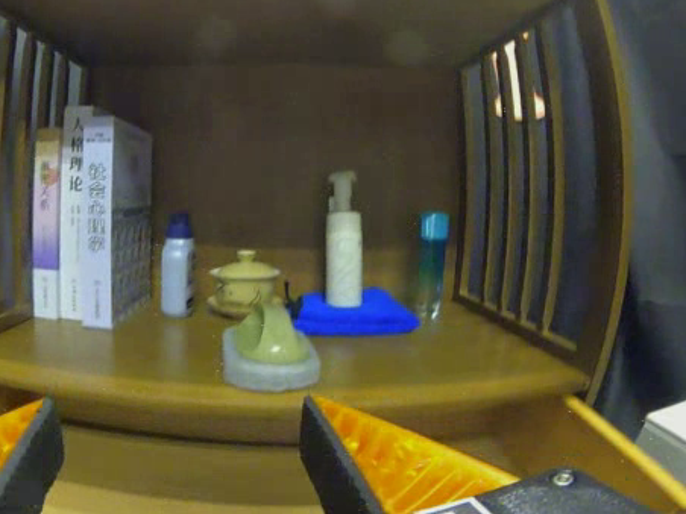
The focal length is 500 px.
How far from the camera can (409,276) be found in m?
0.701

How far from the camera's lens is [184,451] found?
1.419 ft

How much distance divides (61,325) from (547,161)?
1.792 ft

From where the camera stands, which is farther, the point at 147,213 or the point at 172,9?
the point at 147,213

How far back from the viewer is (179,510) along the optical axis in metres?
0.342

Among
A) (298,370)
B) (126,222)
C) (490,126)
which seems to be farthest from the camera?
(490,126)

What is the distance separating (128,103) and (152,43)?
0.137 m

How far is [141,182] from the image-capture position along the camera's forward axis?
1.812 feet

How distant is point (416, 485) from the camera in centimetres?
10.7

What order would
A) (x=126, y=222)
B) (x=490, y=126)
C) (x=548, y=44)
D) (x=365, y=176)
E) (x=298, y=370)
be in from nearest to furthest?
1. (x=298, y=370)
2. (x=548, y=44)
3. (x=126, y=222)
4. (x=490, y=126)
5. (x=365, y=176)

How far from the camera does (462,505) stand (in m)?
0.086

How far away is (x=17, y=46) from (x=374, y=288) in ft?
1.812

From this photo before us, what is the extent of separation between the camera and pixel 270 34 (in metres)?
0.492

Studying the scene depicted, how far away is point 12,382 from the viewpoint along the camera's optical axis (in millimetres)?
309

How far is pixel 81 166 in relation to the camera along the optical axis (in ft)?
1.477

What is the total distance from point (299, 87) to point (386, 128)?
0.135 meters

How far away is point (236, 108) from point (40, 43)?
0.276 meters

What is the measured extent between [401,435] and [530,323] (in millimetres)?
411

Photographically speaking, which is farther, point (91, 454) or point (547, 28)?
point (547, 28)

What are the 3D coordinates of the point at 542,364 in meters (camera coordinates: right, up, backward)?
(0.191, -0.115, -0.427)

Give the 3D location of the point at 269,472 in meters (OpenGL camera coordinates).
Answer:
(-0.051, -0.227, -0.416)

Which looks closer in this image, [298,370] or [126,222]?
[298,370]

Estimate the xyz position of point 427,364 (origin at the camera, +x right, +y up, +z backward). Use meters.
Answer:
(0.081, -0.111, -0.440)
